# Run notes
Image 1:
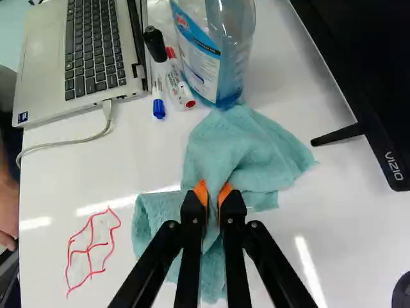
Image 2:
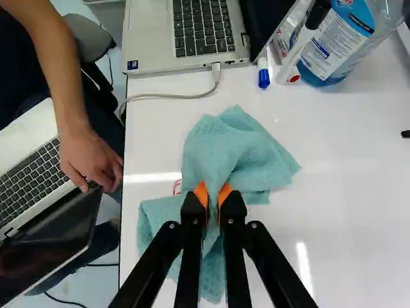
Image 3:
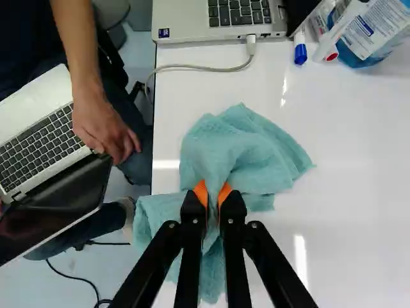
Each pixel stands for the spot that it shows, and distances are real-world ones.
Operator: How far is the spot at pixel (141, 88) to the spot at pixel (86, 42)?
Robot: Around 0.785 metres
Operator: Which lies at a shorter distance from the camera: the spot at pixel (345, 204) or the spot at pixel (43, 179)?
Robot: The spot at pixel (345, 204)
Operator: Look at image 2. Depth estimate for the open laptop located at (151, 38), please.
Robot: Around 0.268 metres
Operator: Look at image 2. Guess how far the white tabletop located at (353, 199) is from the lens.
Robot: Around 0.214 metres
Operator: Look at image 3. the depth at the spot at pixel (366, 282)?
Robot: Around 0.189 metres
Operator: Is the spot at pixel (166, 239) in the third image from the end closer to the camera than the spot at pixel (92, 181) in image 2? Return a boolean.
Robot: True
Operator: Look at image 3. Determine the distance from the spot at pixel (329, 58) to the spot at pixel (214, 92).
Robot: Around 0.194 metres
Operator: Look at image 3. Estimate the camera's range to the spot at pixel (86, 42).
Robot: Around 0.296 metres
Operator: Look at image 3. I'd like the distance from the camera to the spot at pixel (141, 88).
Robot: Around 1.014 metres
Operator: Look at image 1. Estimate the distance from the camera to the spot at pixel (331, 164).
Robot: Around 0.218 metres
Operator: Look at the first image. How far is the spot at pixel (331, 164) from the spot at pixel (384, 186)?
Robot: Around 0.077 metres
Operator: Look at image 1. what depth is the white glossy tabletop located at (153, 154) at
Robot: Around 0.228 metres
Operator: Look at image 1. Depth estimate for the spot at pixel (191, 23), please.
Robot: Around 0.139 metres
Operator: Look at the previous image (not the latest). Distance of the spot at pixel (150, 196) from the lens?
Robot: Around 0.221 metres
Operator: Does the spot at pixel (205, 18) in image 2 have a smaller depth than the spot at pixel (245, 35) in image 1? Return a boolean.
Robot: False
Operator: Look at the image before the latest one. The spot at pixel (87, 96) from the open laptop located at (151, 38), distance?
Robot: Around 0.341 metres
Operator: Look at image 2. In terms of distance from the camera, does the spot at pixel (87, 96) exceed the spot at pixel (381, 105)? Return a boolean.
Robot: True
